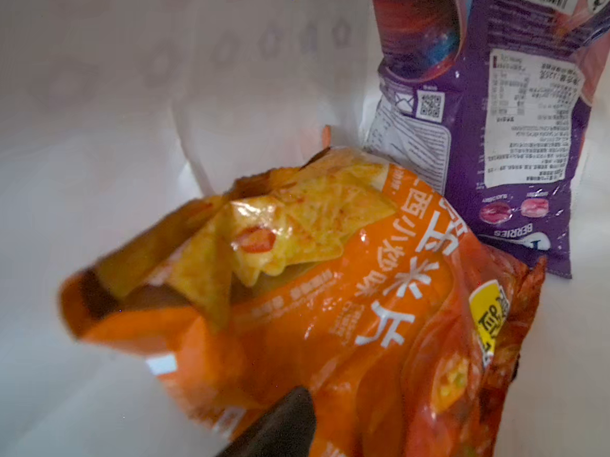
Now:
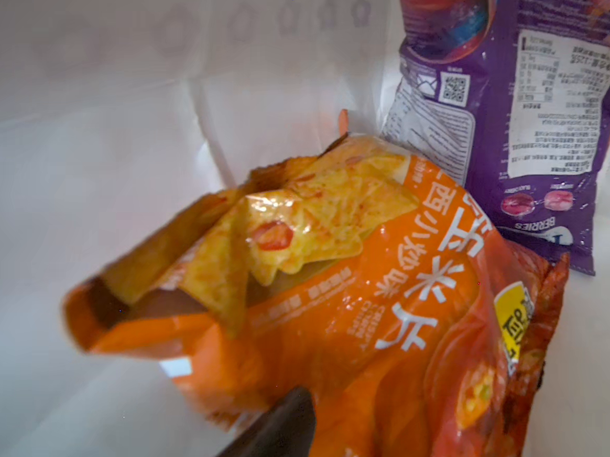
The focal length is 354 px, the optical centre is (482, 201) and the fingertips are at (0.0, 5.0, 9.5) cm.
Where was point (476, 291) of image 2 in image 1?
[450, 286]
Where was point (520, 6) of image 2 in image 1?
[490, 27]
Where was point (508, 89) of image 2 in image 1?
[482, 104]
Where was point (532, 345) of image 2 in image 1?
[509, 341]
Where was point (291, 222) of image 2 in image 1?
[273, 226]
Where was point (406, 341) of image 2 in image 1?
[385, 337]
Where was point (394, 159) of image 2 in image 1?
[373, 167]
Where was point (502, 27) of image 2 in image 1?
[473, 48]
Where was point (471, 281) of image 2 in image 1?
[445, 278]
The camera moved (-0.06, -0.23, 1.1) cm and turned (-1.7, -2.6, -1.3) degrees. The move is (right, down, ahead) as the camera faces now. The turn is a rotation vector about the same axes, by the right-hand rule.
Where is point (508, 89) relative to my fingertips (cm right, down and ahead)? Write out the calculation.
Same point in image 1: (482, 104)
Lens distortion: small
Corrected for the turn = (482, 104) rotated by (1.7, 2.6, 1.3) degrees = (500, 93)
Parallax in x = 500 − 508 = -8 px, too small to triangulate
Depth ≈ 16.6 cm
Right of the camera ≈ 1.2 cm
Down from the camera ≈ -4.9 cm
From the fingertips = (right, down, depth) − fingertips = (1.2, -4.9, 16.6) − (0.0, 5.0, 9.5) = (1.2, -9.9, 7.1) cm
Between the fingers? no
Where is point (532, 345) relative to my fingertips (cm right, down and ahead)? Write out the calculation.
Same point in image 1: (509, 341)
Lens distortion: small
Corrected for the turn = (509, 341) rotated by (1.7, 2.6, 1.3) degrees = (522, 330)
Parallax in y = 330 − 345 = -15 px
Pixels from centre = 330 − 201 = 129 px
Depth = (focal length × move down − pixels from centre × move ahead) / parallax = (354 × (-0.23) − 129 × 1.1) / (-15) = (-81.42 − 141.9) / (-15) = -223.32 / (-15) = 14.9 cm
Right of the camera ≈ 2.1 cm
Down from the camera ≈ 5.7 cm
From the fingertips = (right, down, depth) − fingertips = (2.1, 5.7, 14.9) − (0.0, 5.0, 9.5) = (2.1, 0.7, 5.4) cm
Between the fingers? no
